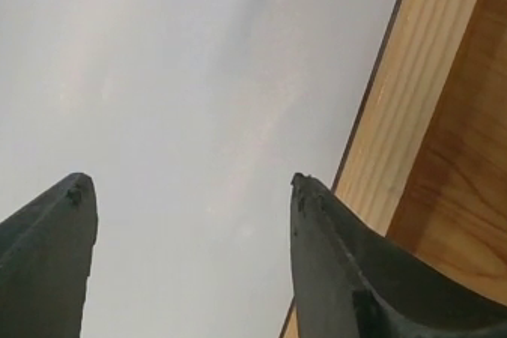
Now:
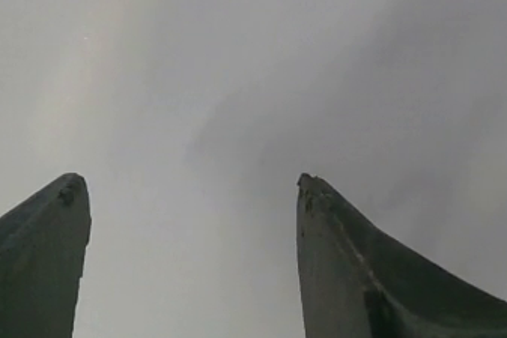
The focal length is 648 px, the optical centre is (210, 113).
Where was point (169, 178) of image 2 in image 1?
[61, 62]
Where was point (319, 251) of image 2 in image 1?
on the gripper
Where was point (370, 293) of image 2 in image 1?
on the gripper
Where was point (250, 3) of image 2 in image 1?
out of view
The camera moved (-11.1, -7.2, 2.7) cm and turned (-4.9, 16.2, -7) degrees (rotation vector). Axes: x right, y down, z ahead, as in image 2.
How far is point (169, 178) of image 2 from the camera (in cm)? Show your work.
Match in image 1: (61, 62)
Lens distortion: small
Without the rotation = (61, 62) rotated by (4.9, -16.2, 7) degrees = (-142, -36)
Disparity in x = -142 - 169 = -311 px
Pixels from centre = -142 - 210 = -352 px
Depth = (focal length * move right - pixels from centre * move ahead) / disparity = (648 * (-11.1) - (-352) * 2.7) / (-311) = (-7192.8 - (-950.4)) / (-311) = -6242.4 / (-311) = 20.1 cm
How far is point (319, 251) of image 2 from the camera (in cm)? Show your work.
Match in image 1: it moves with the camera, so can't triangulate
Depth by eye ~ 10.2 cm
